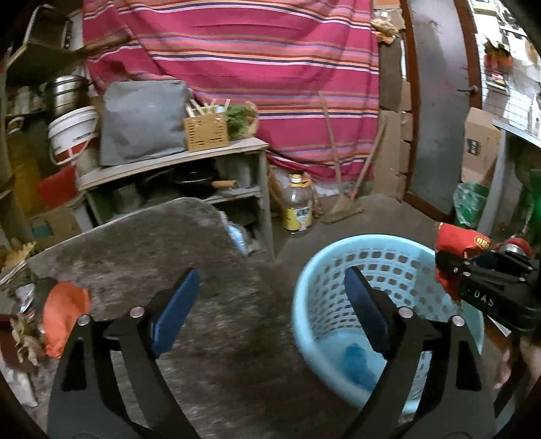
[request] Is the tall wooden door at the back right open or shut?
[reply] Open
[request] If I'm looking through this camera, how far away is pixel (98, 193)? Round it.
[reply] 66 centimetres
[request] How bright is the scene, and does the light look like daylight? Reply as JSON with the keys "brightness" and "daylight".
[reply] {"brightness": "well lit", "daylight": true}
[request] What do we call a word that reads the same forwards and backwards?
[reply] It is called a palindrome.
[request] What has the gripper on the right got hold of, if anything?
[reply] It is holding a small, shiny red packet.
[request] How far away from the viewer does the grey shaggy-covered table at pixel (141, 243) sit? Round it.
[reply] 32 centimetres
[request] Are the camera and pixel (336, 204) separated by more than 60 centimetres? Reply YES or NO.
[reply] YES
